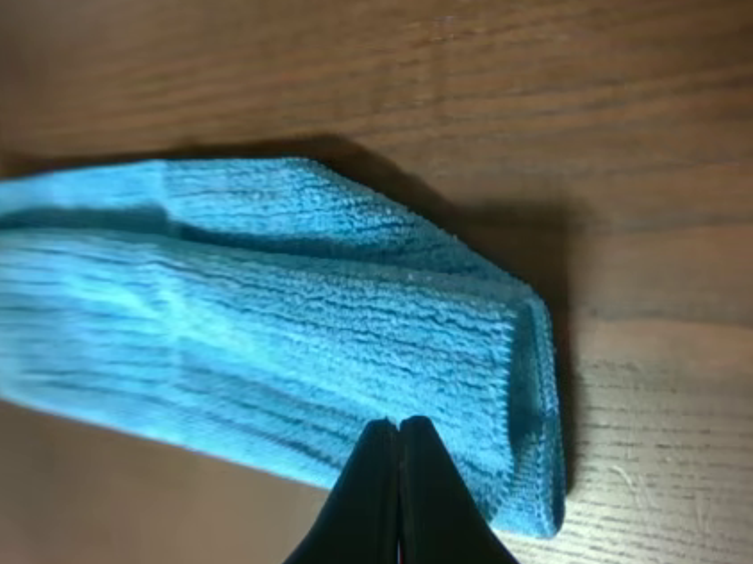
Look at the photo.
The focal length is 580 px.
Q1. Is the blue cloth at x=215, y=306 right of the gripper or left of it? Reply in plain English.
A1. In the photo, the blue cloth at x=215, y=306 is found to the left of the gripper.

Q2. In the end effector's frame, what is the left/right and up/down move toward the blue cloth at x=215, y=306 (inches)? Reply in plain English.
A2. Aligning the claw with the blue cloth at x=215, y=306 in the gripper's frame takes 2.5 inches left and 1.3 inches down.

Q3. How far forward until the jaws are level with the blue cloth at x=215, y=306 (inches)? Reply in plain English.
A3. Along the tool axis, the blue cloth at x=215, y=306 sits beyond the tool tip by 4.3 inches.

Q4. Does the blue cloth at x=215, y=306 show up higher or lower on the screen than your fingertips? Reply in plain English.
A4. In the photo, the blue cloth at x=215, y=306 appears higher than the fingertips.

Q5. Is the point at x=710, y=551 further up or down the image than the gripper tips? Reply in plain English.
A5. The point at x=710, y=551 is further down in the image.

